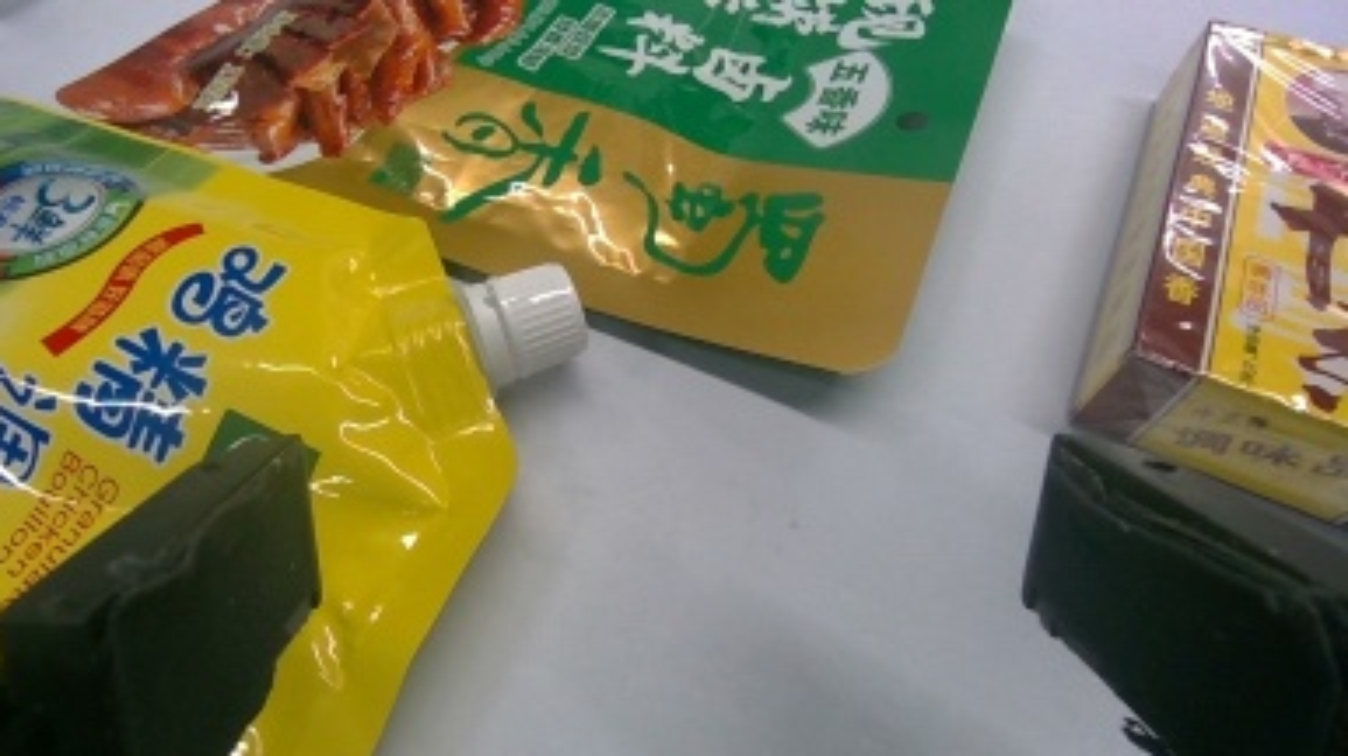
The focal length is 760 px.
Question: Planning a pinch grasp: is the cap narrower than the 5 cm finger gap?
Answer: yes

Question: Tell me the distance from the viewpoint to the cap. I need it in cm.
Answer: 14.8

